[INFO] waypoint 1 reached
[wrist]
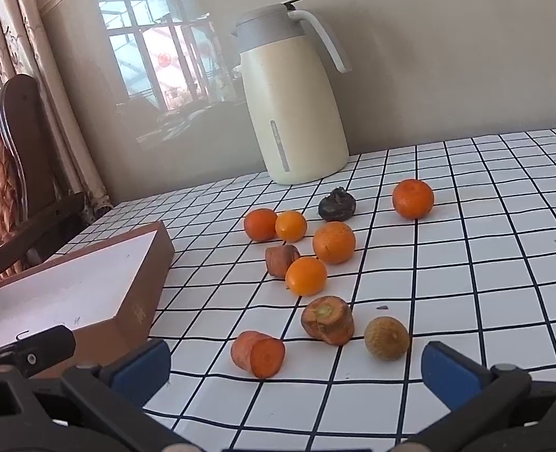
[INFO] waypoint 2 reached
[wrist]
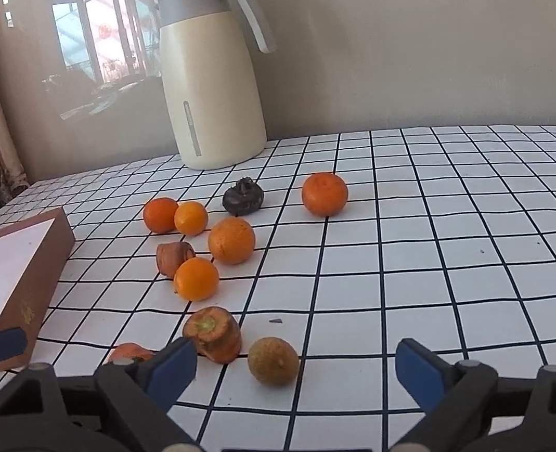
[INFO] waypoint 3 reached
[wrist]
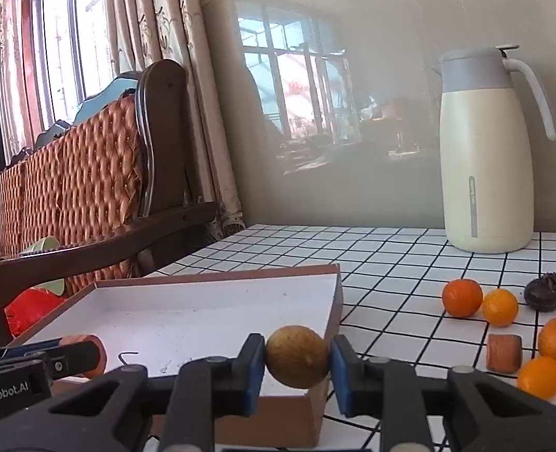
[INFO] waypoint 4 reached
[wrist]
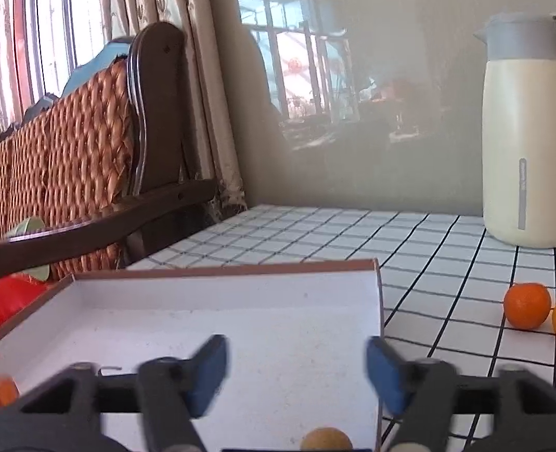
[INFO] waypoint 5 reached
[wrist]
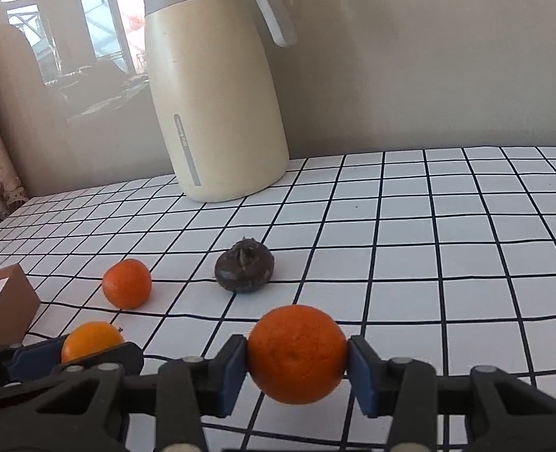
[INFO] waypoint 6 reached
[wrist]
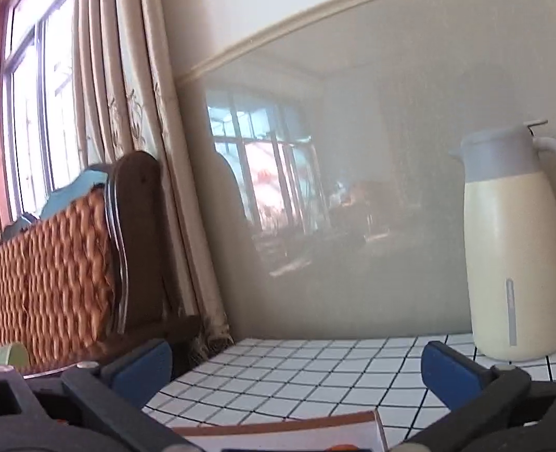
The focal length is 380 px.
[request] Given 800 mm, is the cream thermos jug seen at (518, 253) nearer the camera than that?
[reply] Yes
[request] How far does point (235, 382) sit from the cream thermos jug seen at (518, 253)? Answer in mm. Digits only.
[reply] 414
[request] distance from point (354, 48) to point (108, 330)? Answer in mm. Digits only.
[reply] 663
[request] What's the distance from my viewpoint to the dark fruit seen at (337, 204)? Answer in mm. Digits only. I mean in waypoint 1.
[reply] 428
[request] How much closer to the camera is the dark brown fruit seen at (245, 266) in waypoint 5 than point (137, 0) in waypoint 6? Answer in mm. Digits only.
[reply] 515
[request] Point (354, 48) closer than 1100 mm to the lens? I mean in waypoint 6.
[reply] Yes
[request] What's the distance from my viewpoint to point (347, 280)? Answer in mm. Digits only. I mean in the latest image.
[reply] 644
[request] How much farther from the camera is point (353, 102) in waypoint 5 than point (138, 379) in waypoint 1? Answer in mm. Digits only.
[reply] 358
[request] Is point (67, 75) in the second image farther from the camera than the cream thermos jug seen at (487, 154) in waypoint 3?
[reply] Yes
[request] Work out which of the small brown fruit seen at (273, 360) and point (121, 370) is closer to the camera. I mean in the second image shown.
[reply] point (121, 370)
